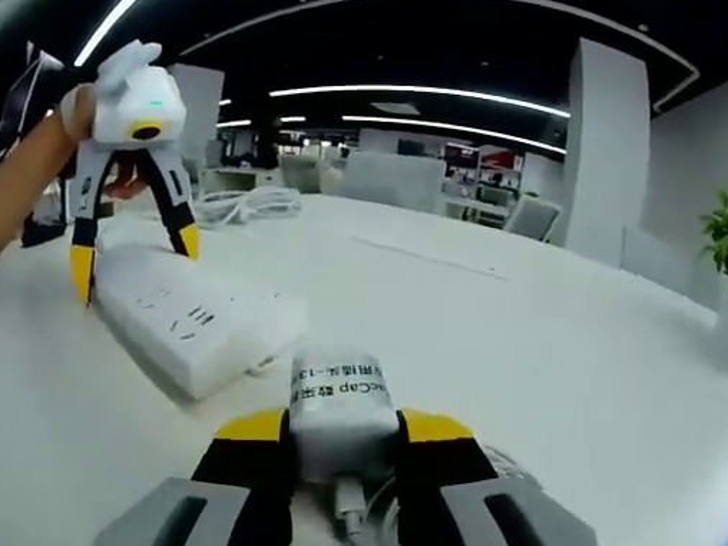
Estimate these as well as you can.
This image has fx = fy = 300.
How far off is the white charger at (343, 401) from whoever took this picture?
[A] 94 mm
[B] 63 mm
A
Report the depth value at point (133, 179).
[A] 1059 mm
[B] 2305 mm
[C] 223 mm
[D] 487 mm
C
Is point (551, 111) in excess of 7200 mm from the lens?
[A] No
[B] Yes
A
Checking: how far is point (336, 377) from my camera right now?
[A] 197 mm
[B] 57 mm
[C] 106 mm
C
